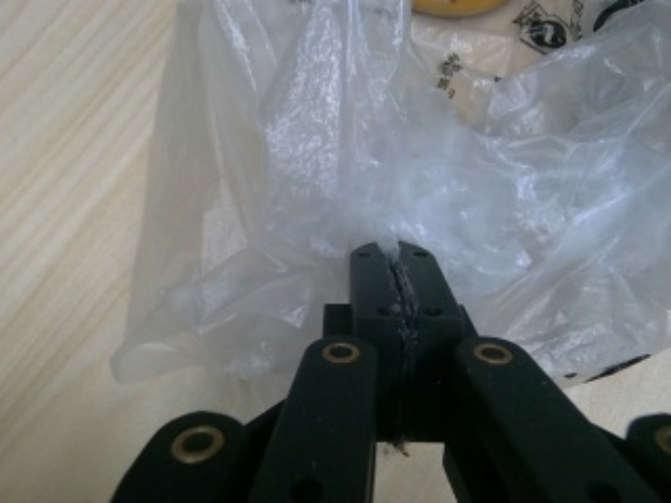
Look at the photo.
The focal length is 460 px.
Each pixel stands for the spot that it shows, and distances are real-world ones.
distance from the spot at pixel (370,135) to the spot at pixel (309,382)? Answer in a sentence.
The distance of the spot at pixel (370,135) from the spot at pixel (309,382) is about 3.1 inches.
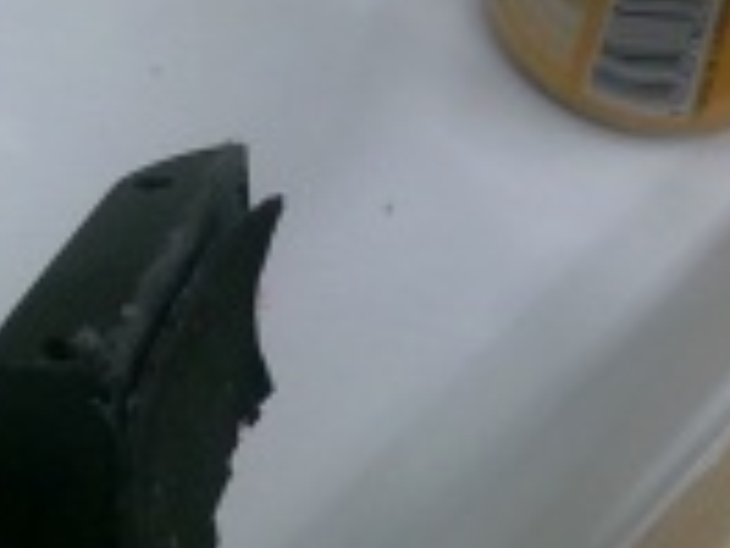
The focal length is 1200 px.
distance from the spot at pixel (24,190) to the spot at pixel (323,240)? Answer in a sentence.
The distance of the spot at pixel (24,190) from the spot at pixel (323,240) is about 1.9 inches.
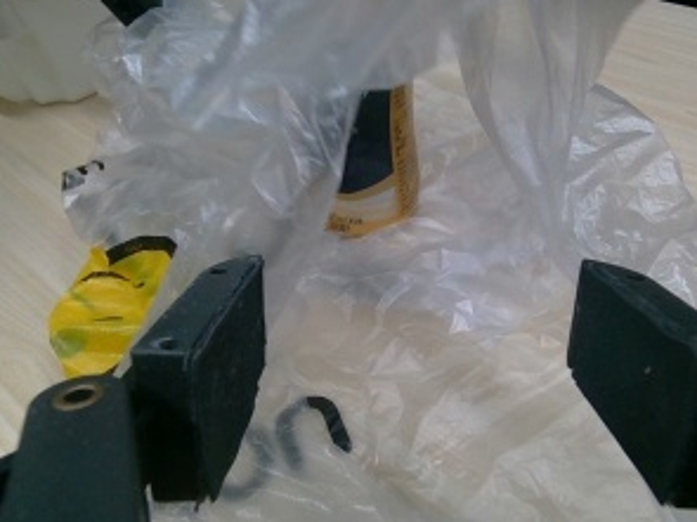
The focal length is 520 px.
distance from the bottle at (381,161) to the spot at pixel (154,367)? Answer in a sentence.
The distance of the bottle at (381,161) from the spot at pixel (154,367) is about 6.9 inches.
